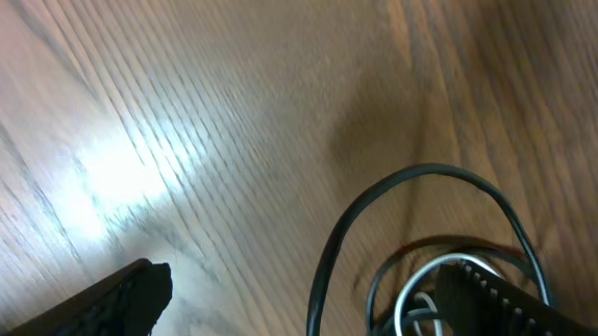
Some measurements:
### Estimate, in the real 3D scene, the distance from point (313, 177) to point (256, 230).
They're about 5.3cm apart.

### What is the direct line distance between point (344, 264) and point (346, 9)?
16.8cm

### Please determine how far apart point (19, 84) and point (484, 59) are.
They're about 29.7cm apart.

